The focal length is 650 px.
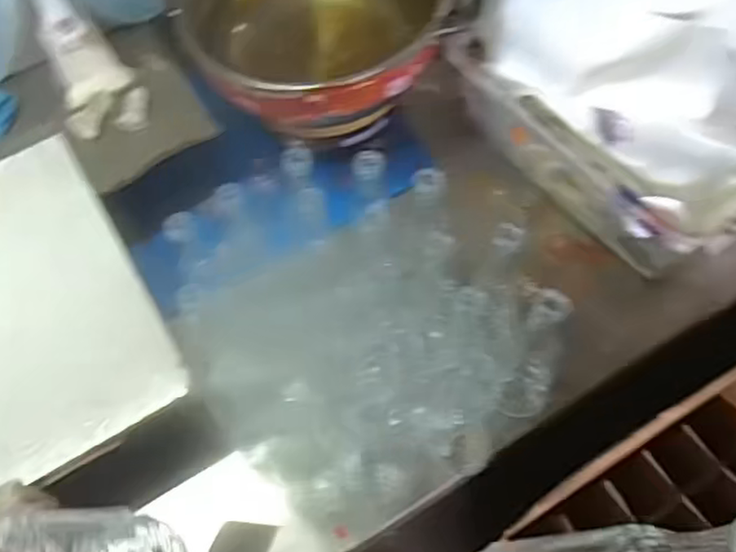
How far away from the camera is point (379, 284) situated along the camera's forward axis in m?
0.702

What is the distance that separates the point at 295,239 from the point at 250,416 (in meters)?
0.199

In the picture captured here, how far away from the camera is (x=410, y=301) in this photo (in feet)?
2.311

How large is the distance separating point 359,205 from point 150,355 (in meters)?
0.275

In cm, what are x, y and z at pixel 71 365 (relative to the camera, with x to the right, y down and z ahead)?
(-31.0, 9.4, 66.3)

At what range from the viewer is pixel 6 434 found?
63.7 centimetres

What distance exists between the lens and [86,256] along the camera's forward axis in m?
0.713

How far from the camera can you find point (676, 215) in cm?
72.5

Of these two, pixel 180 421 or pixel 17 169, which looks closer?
pixel 180 421

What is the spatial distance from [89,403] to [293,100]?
16.61 inches

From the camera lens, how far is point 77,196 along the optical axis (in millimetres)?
774

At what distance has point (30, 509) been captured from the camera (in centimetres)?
58.1

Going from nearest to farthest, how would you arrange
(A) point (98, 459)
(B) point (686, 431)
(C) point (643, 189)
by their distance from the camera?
(A) point (98, 459), (C) point (643, 189), (B) point (686, 431)

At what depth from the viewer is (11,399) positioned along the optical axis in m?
0.645

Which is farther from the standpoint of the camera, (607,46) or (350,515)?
(607,46)

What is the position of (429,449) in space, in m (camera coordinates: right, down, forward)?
(0.067, 0.193, 0.715)

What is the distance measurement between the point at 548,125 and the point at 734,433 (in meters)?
0.467

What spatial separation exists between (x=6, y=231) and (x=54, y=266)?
8.2cm

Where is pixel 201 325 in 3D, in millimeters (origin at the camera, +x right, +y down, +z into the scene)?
(-177, 54, 684)

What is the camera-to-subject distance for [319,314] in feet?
2.315

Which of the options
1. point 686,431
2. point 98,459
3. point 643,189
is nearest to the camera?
point 98,459

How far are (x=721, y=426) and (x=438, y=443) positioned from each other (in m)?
0.410

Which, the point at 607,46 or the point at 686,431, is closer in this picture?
the point at 607,46
